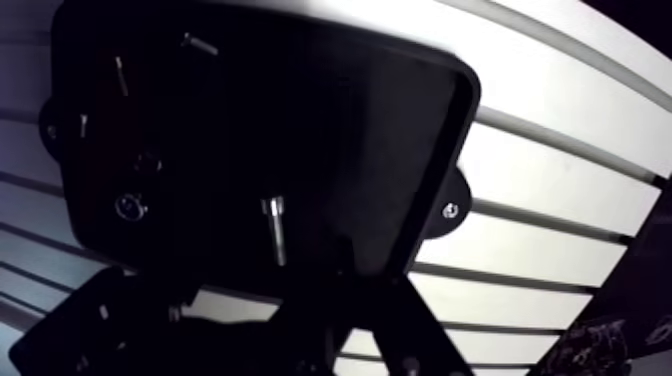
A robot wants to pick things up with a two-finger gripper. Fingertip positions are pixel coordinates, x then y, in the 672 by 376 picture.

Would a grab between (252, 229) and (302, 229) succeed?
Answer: Yes

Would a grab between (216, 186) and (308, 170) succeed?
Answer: No

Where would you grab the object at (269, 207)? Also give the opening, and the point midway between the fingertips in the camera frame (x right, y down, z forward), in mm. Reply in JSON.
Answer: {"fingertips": [[249, 229], [305, 231]], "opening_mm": 30, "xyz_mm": [-29, 17, 203]}

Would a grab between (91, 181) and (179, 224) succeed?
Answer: Yes

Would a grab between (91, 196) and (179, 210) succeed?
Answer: Yes

